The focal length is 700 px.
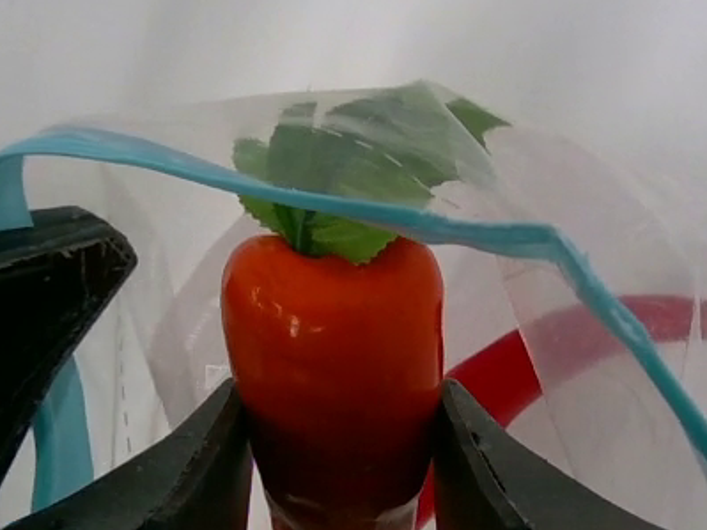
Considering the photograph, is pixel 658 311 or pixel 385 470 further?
pixel 658 311

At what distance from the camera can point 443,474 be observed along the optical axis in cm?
12.3

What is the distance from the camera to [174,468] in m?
0.094

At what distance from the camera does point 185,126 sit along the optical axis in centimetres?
34.2

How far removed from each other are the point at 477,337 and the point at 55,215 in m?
0.178

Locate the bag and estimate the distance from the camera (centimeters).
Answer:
(629, 250), 25.1 centimeters

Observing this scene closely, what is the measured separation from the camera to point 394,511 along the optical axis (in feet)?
0.428

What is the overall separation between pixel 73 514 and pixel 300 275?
5.1 centimetres

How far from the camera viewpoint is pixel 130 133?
1.169 feet

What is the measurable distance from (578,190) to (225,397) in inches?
7.10

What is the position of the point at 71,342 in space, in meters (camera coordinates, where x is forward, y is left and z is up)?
(0.130, 0.053, -0.015)

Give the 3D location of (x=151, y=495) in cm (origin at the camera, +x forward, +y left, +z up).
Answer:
(8.5, 2.5, -2.9)

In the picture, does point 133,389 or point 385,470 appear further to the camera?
point 133,389

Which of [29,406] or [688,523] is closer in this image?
[29,406]

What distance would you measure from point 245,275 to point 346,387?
0.083 feet

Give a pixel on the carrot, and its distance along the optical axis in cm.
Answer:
(328, 357), 11.2 cm

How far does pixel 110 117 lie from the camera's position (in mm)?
366

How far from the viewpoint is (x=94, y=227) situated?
5.17 inches

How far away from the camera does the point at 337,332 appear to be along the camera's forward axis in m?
0.111
